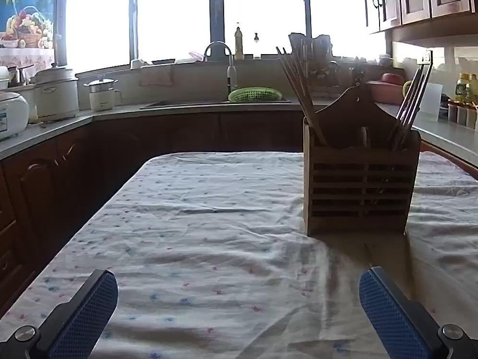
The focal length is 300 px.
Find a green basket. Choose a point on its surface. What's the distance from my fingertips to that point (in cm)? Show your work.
Where the fingertips would meet: at (238, 261), depth ≈ 13.1 cm
Green basket: at (253, 94), depth ≈ 150.2 cm
Ahead = object depth - fingertip depth = 150.2 - 13.1 = 137.1 cm
Right of the fingertips ≈ 7.8 cm
Down from the fingertips ≈ -51.1 cm
Distance = √(ahead² + right² + down²) = √(137.1² + 7.8² + (-51.1)²) = 146.5 cm
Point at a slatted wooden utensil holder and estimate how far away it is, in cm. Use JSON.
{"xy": [358, 184], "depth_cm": 34.1}
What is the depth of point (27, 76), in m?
1.466
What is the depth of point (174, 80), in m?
1.881
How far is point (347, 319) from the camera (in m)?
0.230
